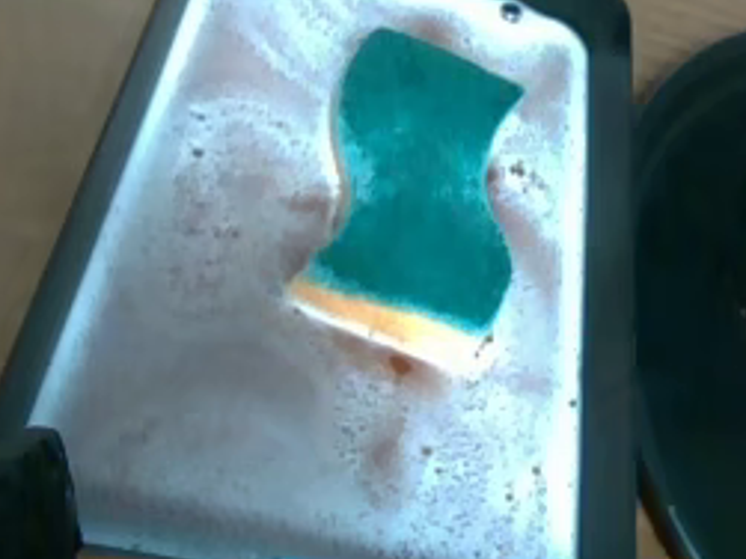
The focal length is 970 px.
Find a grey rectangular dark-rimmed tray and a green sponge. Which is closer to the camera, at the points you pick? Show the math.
Grey rectangular dark-rimmed tray: at (141, 382), depth ≈ 29.7 cm
Green sponge: at (426, 179), depth ≈ 34.7 cm
Compare the depths: 29.7 < 34.7
Answer: grey rectangular dark-rimmed tray
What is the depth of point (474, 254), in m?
0.338
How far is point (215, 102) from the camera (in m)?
0.363
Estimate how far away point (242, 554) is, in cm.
27.8
